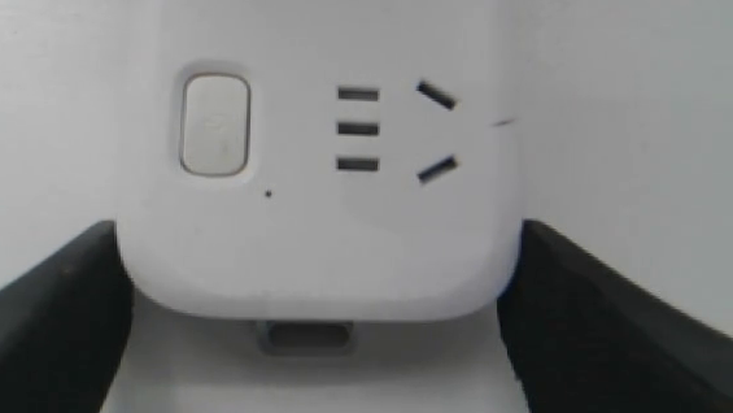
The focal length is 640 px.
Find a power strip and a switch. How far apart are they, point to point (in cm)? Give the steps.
Power strip: pixel (319, 147), depth ≈ 10.8 cm
Switch: pixel (216, 113), depth ≈ 11.0 cm
Offset in the image plane ≈ 1.9 cm
Depth offset = 11.0 - 10.8 = 0.2 cm
Distance = √(offset in the image plane² + depth offset²) = √(1.9² + 0.2²) = 1.9 cm
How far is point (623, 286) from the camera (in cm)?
9.1
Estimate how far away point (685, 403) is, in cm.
6.1
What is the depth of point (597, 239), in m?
0.141
